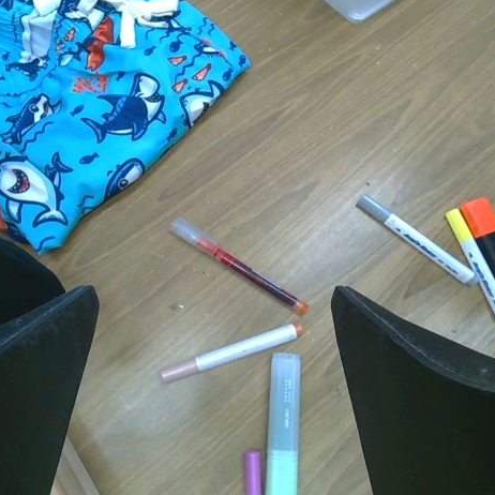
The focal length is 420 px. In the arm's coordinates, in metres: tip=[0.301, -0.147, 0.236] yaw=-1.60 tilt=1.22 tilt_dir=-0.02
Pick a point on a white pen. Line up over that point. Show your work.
White pen: at (228, 351)
Spot straight below the gripper: (231, 351)
Error right in the image ≈ -0.002 m
Error up in the image ≈ 0.000 m
Image right, in the arm's axes = (cos(yaw), sin(yaw)) = (cos(-1.60), sin(-1.60)) = (-0.029, -1.000)
Image up, in the arm's axes = (-sin(yaw), cos(yaw)) = (1.000, -0.029)
Move = error right × image right + error up × image up = -0.002 × (-0.029, -1.000) + 0.000 × (1.000, -0.029) = (0.000, 0.002) m
Target = tip + move = (0.301, -0.147) + (0.000, 0.002) = (0.301, -0.145) m
Length of the move = √(0.000² + 0.002²) = 0.002 m
Lined up before the move (within 0.02 m)? 0.002 < 0.02, so yes
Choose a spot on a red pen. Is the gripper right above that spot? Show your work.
Red pen: at (239, 264)
Spot straight below the gripper: (231, 351)
Error right in the image ≈ 0.008 m
Error up in the image ≈ 0.074 m
Image right, in the arm's axes = (cos(yaw), sin(yaw)) = (cos(-1.60), sin(-1.60)) = (-0.029, -1.000)
Image up, in the arm's axes = (-sin(yaw), cos(yaw)) = (1.000, -0.029)
Move = error right × image right + error up × image up = 0.008 × (-0.029, -1.000) + 0.074 × (1.000, -0.029) = (0.074, -0.010) m
Target = tip + move = (0.301, -0.147) + (0.074, -0.010) = (0.375, -0.157) m
Length of the move = √(0.074² + (-0.010)²) = 0.075 m
Lined up (within 0.02 m)? 0.075 ≥ 0.02, so no
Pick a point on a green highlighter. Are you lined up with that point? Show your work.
Green highlighter: at (282, 420)
Spot straight below the gripper: (231, 351)
Error right in the image ≈ 0.040 m
Error up in the image ≈ -0.053 m
Image right, in the arm's axes = (cos(yaw), sin(yaw)) = (cos(-1.60), sin(-1.60)) = (-0.029, -1.000)
Image up, in the arm's axes = (-sin(yaw), cos(yaw)) = (1.000, -0.029)
Move = error right × image right + error up × image up = 0.040 × (-0.029, -1.000) + (-0.053) × (1.000, -0.029) = (-0.054, -0.038) m
Target = tip + move = (0.301, -0.147) + (-0.054, -0.038) = (0.247, -0.185) m
Length of the move = √((-0.054)² + (-0.038)²) = 0.066 m
Lined up (within 0.02 m)? 0.066 ≥ 0.02, so no
